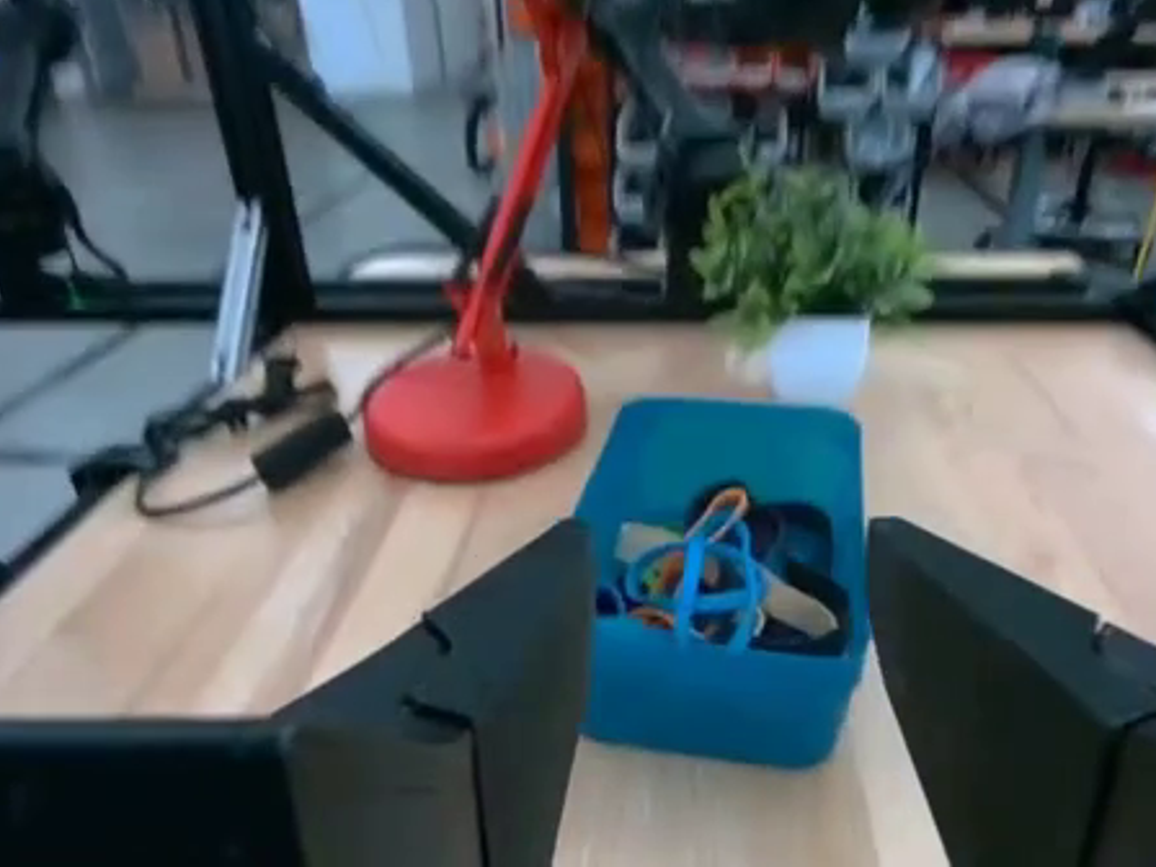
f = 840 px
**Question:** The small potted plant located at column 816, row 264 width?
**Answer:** about 13.2 cm

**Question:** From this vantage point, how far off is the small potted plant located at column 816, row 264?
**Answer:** about 51.7 cm

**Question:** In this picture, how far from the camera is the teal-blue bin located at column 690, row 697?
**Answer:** about 31.5 cm

